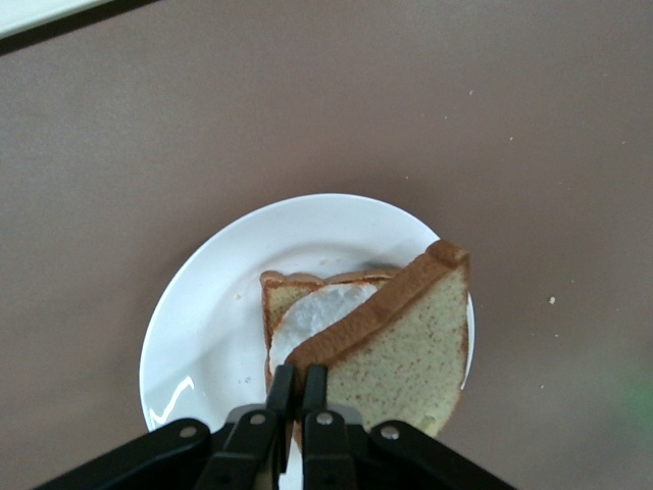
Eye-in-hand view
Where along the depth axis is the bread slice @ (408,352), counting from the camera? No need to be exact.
7 inches

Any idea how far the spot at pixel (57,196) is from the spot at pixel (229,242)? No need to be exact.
4 inches

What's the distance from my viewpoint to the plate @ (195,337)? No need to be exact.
9 inches

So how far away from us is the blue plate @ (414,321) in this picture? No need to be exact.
I don't see the blue plate anywhere in the frame.

